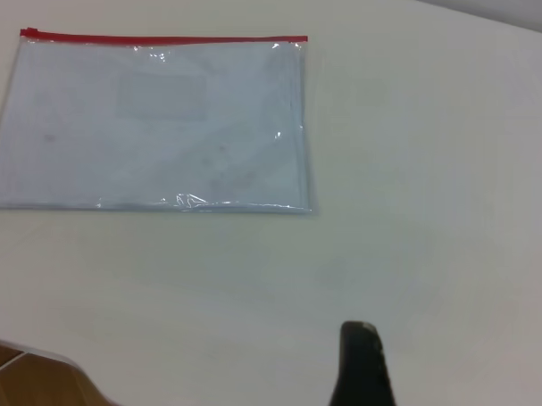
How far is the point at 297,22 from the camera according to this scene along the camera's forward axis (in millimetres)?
672

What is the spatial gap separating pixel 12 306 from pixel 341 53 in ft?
1.47

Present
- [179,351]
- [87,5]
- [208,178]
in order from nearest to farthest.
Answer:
[179,351], [208,178], [87,5]

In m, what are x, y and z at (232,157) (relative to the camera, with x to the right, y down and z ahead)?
(-0.040, -0.047, 0.561)

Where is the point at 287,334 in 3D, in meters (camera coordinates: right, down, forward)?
(0.014, 0.115, 0.473)

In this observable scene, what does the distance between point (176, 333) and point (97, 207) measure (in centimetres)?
14.5

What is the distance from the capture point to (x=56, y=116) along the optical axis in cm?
56.3

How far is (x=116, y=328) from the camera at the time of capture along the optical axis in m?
0.46

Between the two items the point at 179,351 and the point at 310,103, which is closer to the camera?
the point at 179,351

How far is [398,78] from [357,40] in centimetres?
7.3

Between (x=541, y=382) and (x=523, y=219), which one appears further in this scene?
(x=523, y=219)

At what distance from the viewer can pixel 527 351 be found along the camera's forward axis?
0.49 meters

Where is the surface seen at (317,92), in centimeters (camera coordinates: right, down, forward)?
(5.3, -12.6, 61.8)

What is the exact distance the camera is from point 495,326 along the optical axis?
49.8 centimetres

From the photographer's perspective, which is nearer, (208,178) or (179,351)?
(179,351)

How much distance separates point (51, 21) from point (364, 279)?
45.5 centimetres

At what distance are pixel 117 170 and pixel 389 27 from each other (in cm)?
38.3

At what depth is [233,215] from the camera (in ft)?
1.73

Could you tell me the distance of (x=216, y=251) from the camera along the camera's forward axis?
0.51 metres

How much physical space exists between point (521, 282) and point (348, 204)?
179mm

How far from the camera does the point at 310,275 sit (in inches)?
19.81

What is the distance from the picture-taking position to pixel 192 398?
438 mm

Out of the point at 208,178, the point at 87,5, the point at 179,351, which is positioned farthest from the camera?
the point at 87,5
